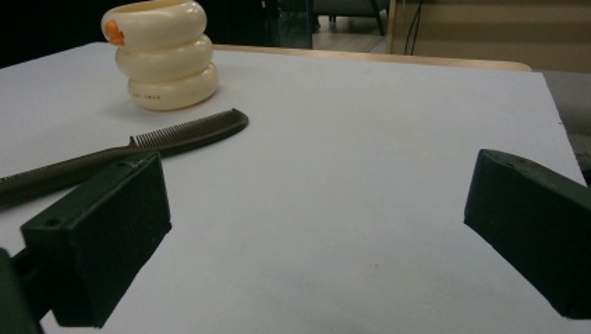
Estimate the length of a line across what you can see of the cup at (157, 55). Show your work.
True size ≈ 9.7 cm
Opposite edges: (117, 64), (211, 44)
Size in pixels = √((211 − 117)² + (64 − 44)²) = 96 px
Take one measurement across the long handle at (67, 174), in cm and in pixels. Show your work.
True size ≈ 1.8 cm
Opposite edges: (64, 162), (70, 185)
Size in pixels = √((70 − 64)² + (185 − 162)²) = 24 px
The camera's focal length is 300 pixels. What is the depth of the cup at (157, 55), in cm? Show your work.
Distance = focal length × true size / size in pixels = 300 × 9.7 / 96 = 30.3 cm
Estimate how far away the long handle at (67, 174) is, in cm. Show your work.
Distance = focal length × true size / size in pixels = 300 × 1.8 / 24 = 22.5 cm
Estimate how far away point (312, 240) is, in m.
0.172
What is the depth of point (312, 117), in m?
0.294
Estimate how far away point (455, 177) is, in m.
0.204
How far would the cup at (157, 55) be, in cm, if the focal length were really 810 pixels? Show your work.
Distance = focal length × true size / size in pixels = 810 × 9.7 / 96 = 81.8 cm
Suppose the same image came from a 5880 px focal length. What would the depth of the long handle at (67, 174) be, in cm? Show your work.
Distance = focal length × true size / size in pixels = 5880 × 1.8 / 24 = 441.0 cm
